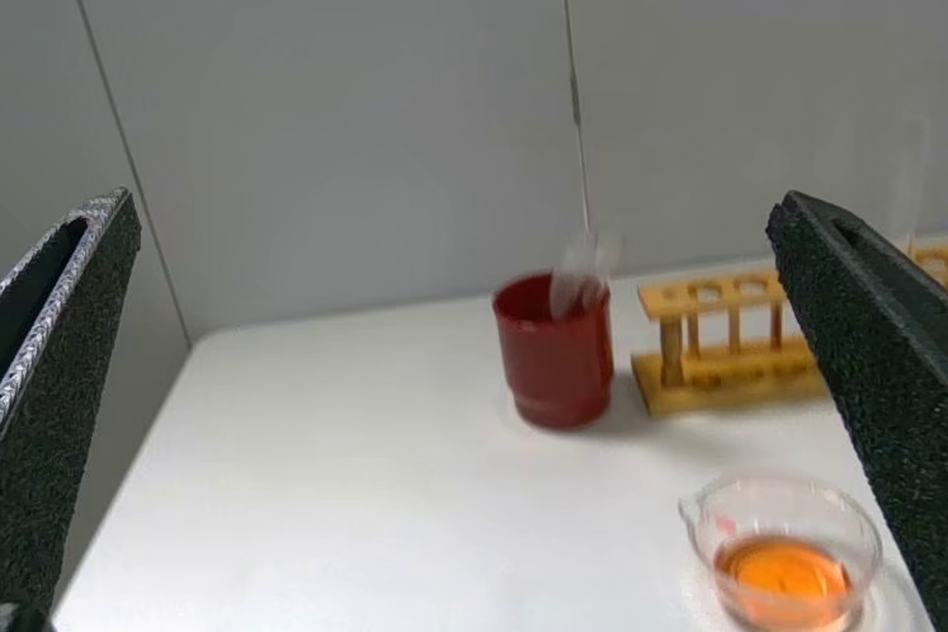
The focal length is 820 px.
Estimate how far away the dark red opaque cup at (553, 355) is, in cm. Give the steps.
True span ≈ 11.2 cm
Opposite edges: (548, 273), (559, 427)
Span in the image = √((559 - 548)² + (427 - 273)²) = 154 px
Depth = focal length · true span / span in the image = 820 · 11.2 / 154 = 59.6 cm
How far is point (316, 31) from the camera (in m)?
0.699
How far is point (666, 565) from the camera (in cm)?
45.2
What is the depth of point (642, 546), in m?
0.466
